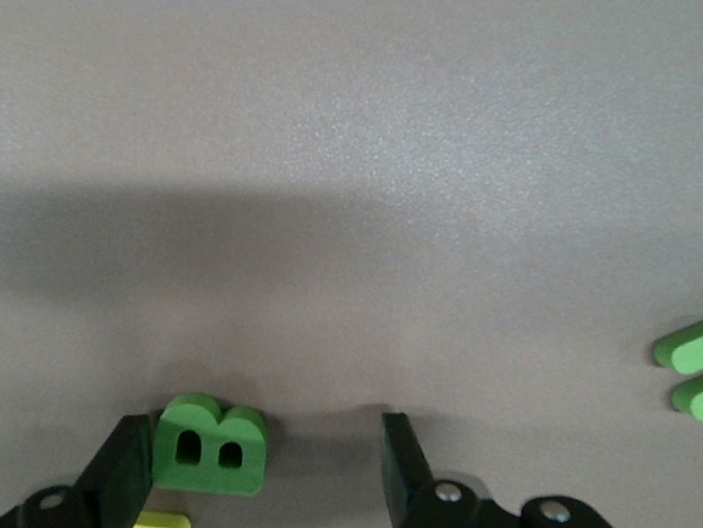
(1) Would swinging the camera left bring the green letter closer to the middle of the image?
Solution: yes
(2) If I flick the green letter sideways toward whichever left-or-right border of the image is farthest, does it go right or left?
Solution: right
